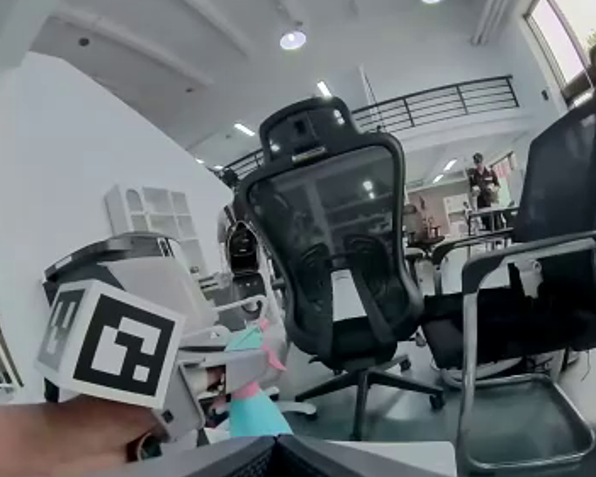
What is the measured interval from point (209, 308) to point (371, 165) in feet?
3.117

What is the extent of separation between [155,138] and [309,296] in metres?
3.535

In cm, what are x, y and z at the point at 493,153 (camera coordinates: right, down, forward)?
(392.7, -192.5, 474.4)

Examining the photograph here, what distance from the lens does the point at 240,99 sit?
5936 millimetres

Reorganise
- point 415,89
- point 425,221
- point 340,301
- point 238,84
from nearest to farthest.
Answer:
point 340,301
point 425,221
point 415,89
point 238,84

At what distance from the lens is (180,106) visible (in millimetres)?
5960

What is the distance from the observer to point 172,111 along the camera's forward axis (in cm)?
600.2

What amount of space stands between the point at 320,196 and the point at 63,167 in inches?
98.68

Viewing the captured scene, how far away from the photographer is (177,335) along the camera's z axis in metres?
0.145

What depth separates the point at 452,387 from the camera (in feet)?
3.025

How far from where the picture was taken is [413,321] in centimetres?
76.6

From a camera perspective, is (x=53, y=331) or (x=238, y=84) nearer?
(x=53, y=331)

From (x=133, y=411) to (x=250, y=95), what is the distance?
6.786m

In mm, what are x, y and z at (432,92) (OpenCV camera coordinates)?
(2555, -2924, 4690)

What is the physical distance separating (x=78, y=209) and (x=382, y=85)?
581.7 cm

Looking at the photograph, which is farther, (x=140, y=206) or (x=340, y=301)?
(x=140, y=206)

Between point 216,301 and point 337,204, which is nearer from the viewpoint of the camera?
point 337,204

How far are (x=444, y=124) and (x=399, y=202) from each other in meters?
4.910

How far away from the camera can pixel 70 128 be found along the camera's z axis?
2066mm

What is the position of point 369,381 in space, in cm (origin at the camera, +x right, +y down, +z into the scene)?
(31.3, 58.0, 94.7)

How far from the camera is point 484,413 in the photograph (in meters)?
0.709

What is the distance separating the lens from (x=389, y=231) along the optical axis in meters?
0.794

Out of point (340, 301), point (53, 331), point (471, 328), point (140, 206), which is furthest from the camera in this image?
point (140, 206)
